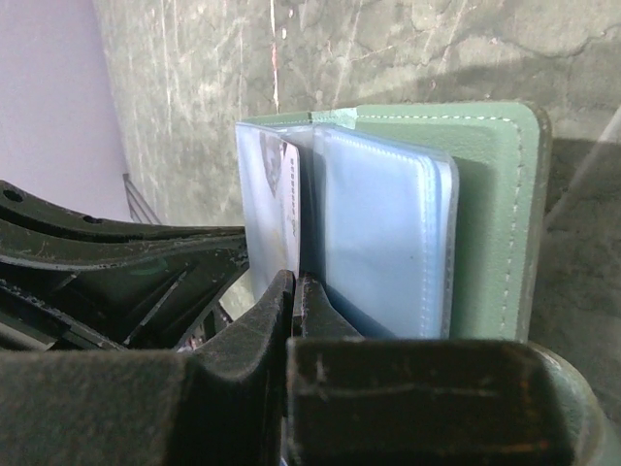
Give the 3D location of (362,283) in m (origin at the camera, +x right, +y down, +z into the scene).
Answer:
(0.014, 0.014, 0.116)

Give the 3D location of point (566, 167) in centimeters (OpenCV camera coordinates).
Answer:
(5.0, -1.3, 8.1)

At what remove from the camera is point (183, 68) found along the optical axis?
0.277 m

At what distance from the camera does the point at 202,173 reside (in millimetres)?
295

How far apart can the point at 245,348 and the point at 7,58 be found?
629 mm

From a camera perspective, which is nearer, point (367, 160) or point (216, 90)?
point (367, 160)

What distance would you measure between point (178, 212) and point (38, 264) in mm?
234

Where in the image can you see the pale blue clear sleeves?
(382,224)

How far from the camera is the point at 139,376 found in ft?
0.107

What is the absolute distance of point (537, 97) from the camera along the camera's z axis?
0.270ft

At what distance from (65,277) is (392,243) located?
14.1cm

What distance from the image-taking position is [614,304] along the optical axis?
79mm

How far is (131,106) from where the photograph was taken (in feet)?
1.553

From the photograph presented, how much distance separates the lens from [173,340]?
208mm

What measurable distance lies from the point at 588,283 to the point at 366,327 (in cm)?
5.5

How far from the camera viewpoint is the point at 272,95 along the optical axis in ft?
0.587

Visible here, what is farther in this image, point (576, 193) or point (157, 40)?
point (157, 40)

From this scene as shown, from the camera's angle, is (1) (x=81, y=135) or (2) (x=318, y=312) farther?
(1) (x=81, y=135)
